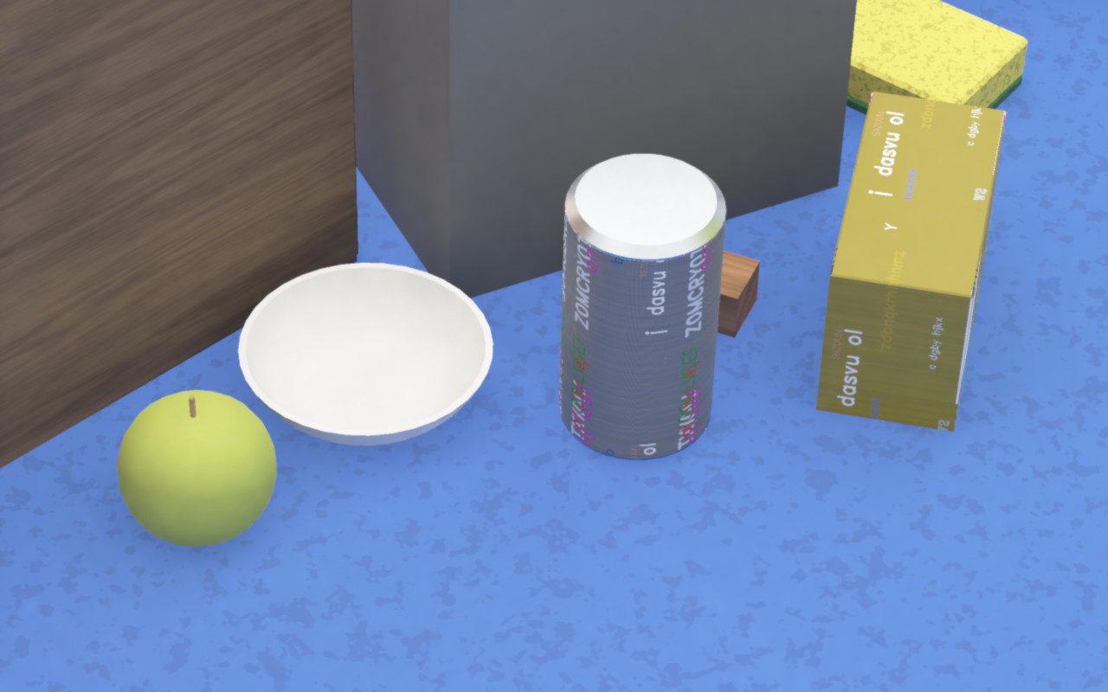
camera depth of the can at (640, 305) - 134 cm.
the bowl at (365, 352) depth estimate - 145 cm.
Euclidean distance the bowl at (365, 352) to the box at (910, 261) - 24 cm.
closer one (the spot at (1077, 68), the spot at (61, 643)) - The spot at (61, 643).
